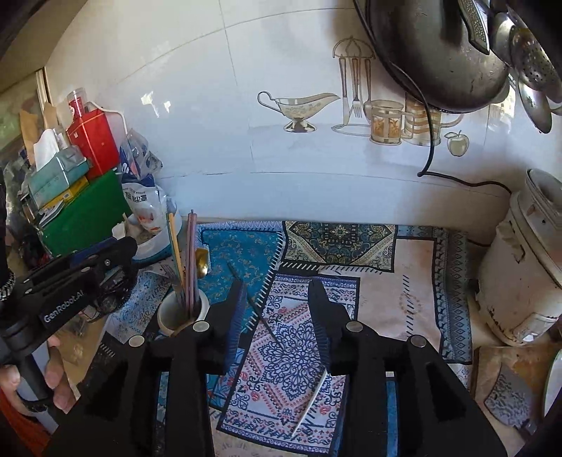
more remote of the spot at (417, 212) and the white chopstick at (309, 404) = spot at (417, 212)
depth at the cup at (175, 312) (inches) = 12.6
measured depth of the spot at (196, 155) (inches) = 17.0
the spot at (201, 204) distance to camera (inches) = 20.8
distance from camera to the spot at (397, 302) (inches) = 13.2
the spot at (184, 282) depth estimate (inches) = 12.3
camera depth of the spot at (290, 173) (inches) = 15.8
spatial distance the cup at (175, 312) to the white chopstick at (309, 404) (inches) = 10.3
